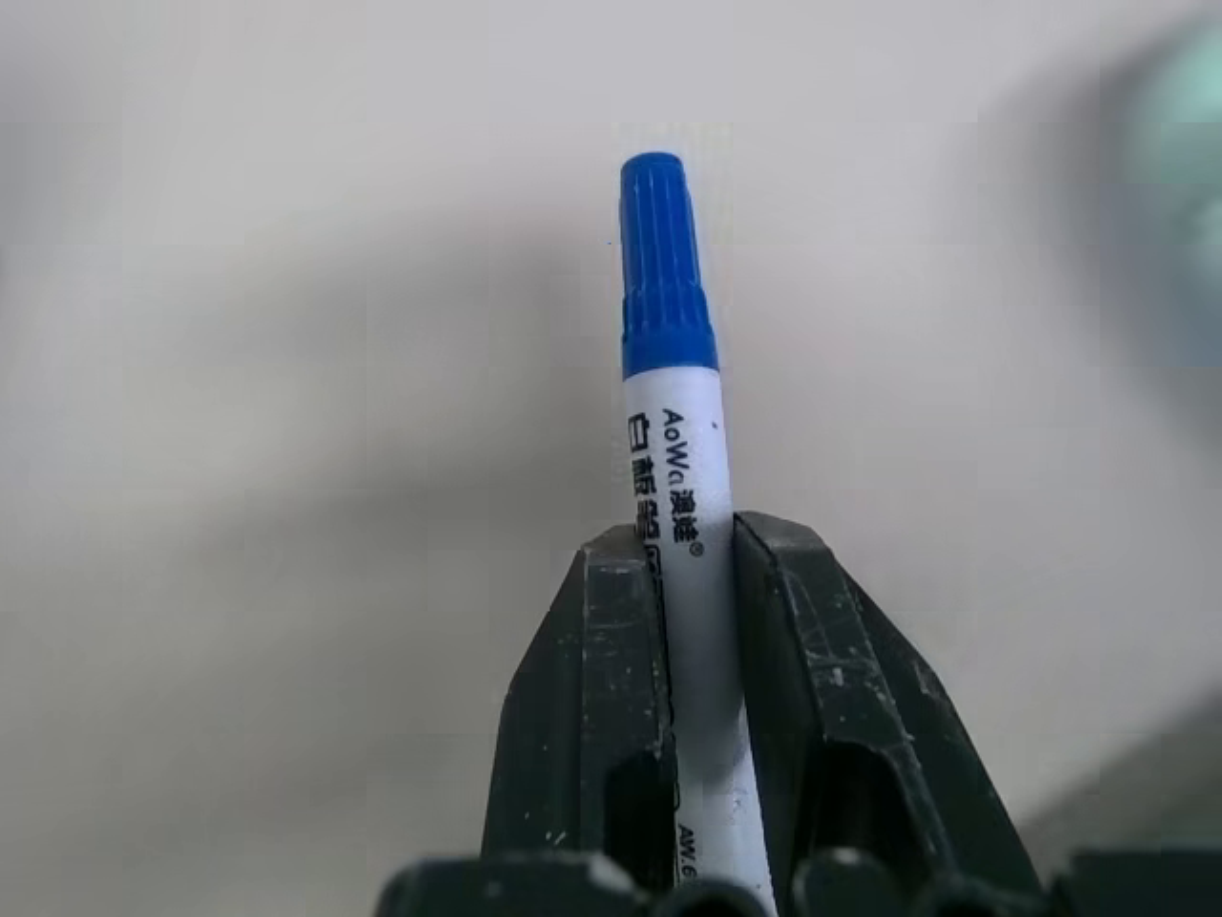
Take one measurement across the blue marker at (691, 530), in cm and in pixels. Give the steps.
Real size ≈ 1.1 cm
Opposite edges: (642, 536), (731, 527)
Apparent size = sqrt((731 - 642)^2 + (536 - 527)^2) = 89 px
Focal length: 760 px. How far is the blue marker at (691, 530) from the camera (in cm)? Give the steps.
Depth = focal length * real size / apparent size = 760 * 1.1 / 89 = 9.4 cm
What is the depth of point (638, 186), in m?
0.108
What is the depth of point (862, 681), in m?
0.066
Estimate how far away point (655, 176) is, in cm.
10.8
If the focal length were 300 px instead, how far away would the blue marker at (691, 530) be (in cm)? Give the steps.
Depth = focal length * real size / apparent size = 300 * 1.1 / 89 = 3.7 cm
